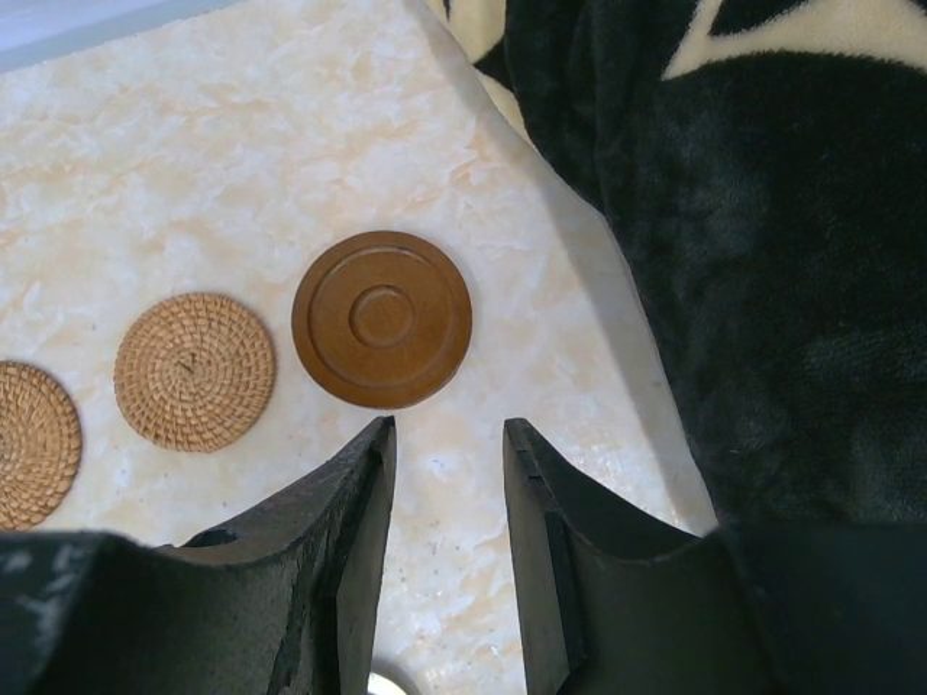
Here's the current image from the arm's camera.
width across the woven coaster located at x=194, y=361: 10.0 cm
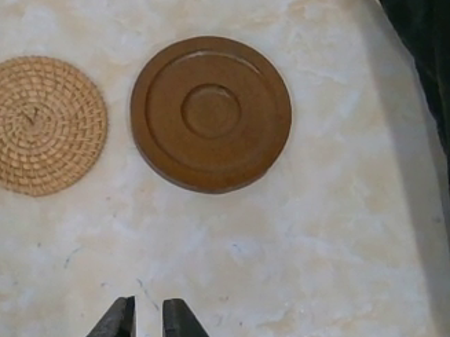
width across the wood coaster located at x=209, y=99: 10.7 cm
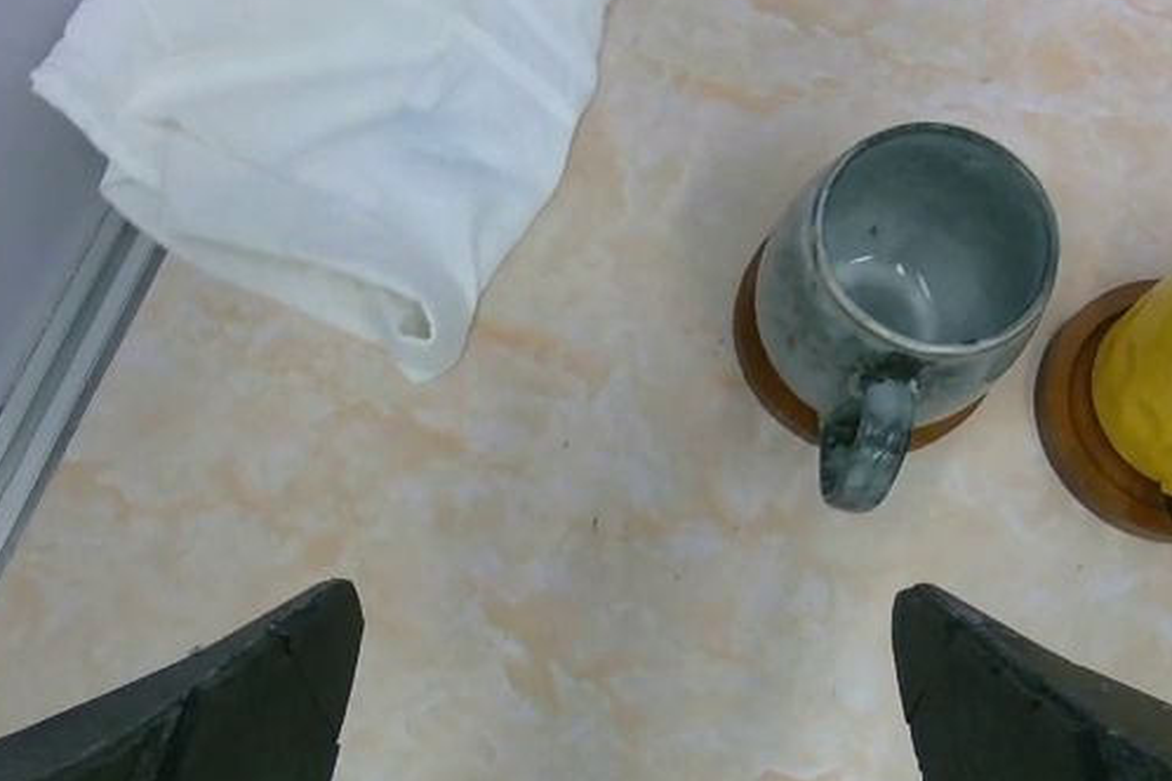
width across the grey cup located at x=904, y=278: 10.3 cm
